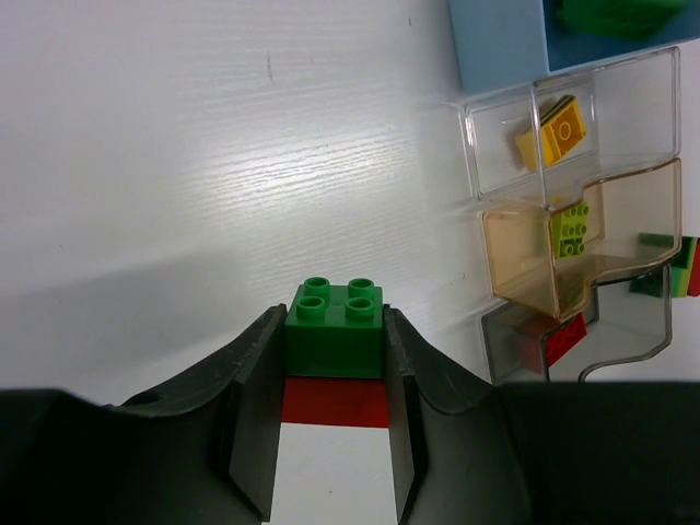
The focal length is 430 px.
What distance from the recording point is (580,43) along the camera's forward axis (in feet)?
1.105

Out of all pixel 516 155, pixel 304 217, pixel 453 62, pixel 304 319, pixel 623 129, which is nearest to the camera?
pixel 304 319

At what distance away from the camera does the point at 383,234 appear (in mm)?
293

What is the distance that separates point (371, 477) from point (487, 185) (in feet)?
0.786

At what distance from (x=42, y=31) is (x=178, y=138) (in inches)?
2.76

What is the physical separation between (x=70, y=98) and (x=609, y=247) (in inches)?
17.03

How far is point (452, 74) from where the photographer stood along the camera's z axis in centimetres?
29.9

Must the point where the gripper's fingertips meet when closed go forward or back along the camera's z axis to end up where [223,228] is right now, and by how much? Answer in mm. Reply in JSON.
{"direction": "forward", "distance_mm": 93}

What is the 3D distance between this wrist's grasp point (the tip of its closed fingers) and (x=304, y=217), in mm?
127

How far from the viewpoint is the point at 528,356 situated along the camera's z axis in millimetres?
309

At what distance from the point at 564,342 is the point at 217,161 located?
0.316m

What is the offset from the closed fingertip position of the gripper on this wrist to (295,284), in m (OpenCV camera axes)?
(-0.030, -0.005, 0.120)

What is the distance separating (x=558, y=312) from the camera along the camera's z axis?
29.2cm

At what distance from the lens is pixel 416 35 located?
281 millimetres

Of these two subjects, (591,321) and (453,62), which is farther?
(591,321)

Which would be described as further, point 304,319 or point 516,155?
point 516,155

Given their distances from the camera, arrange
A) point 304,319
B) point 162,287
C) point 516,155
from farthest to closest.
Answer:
point 516,155 → point 162,287 → point 304,319

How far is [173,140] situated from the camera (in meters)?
0.223

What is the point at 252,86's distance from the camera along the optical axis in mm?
237

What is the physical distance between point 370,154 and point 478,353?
0.189 metres

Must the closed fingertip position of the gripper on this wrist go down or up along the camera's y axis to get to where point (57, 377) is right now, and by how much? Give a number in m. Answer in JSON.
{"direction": "down", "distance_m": 0.040}

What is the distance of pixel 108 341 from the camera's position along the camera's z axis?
224mm

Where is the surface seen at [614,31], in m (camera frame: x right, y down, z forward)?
(0.206, -0.184, 0.336)

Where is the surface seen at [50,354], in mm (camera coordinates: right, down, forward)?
(-152, 46, 212)

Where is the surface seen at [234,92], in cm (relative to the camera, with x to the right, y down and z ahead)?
(-6.6, -9.3, 23.4)

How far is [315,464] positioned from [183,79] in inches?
10.04

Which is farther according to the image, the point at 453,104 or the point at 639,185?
the point at 639,185
